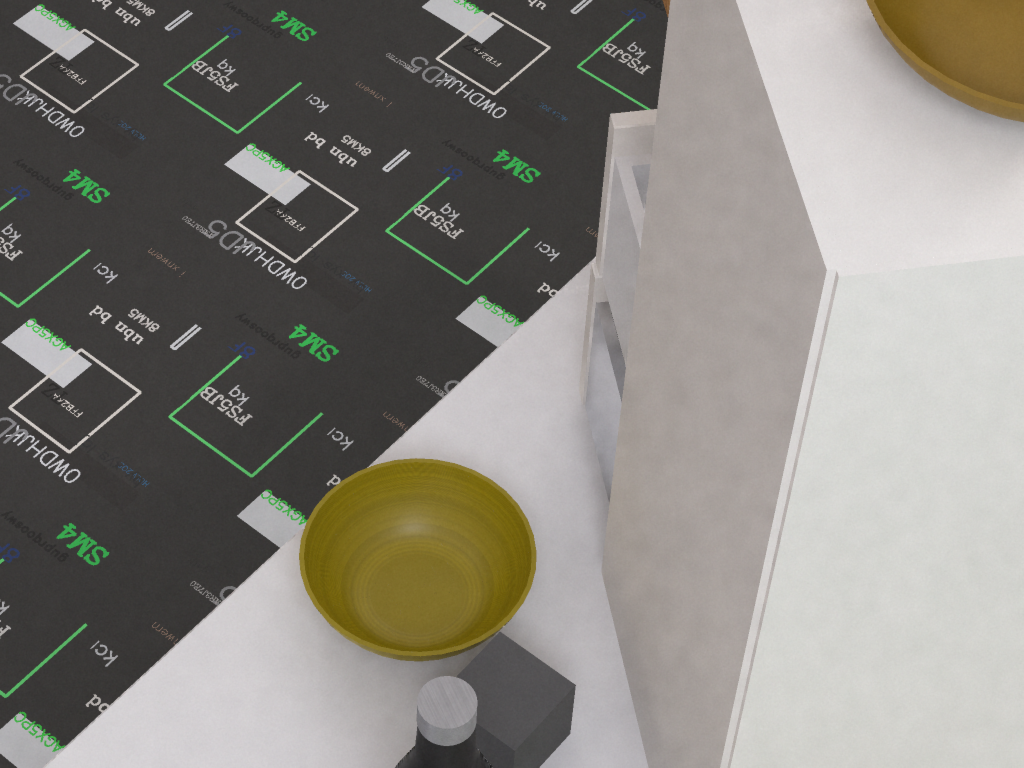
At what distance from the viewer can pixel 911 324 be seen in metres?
0.976

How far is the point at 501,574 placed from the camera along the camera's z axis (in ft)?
4.980

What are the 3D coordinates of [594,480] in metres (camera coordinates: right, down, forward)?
(0.053, 0.062, 1.585)

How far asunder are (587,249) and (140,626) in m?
0.621

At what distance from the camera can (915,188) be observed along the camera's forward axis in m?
0.973

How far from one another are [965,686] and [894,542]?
15.4cm

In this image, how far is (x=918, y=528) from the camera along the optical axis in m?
1.098

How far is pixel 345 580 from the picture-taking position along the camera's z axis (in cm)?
151.9

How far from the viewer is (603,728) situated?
4.834 feet

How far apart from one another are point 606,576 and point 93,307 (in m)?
1.050

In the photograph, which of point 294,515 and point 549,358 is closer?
point 549,358

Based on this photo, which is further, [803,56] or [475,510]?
[475,510]

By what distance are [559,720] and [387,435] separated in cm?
94.4

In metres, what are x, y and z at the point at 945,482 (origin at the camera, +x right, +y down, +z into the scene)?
(0.189, 0.043, 1.072)

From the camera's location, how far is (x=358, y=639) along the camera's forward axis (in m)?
1.449

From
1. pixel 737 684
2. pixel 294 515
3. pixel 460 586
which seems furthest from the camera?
pixel 294 515

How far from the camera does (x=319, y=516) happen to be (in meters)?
1.507

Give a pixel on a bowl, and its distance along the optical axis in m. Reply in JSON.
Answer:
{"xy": [417, 558], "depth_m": 1.538}
